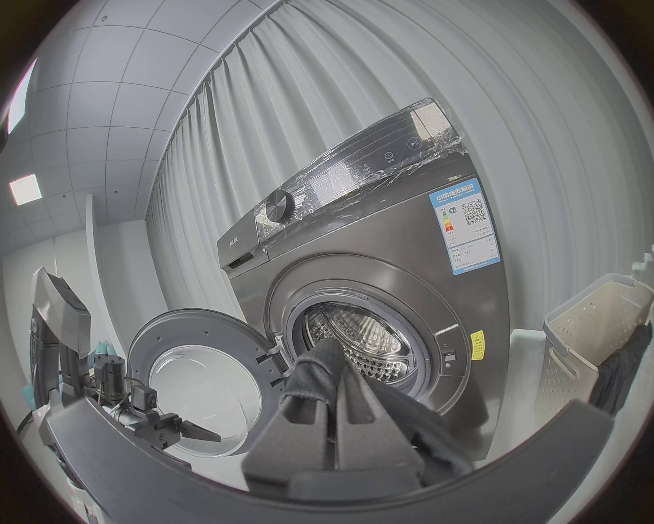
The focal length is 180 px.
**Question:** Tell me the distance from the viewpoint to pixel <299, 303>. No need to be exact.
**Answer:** The depth is 36 centimetres.

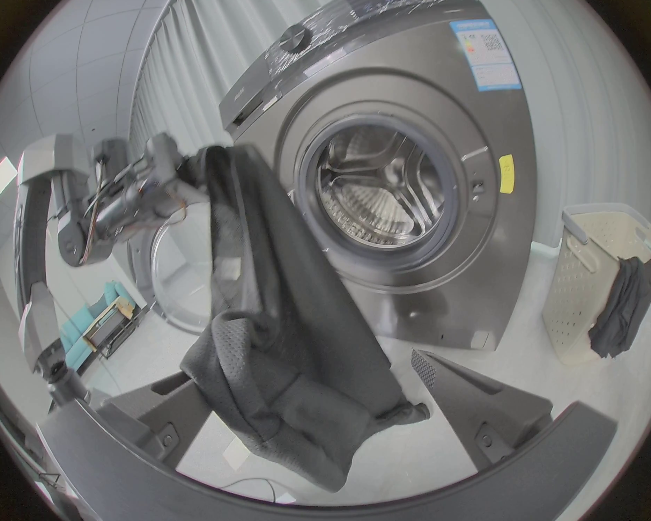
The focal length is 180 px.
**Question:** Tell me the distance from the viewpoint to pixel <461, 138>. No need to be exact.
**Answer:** The depth is 19 centimetres.

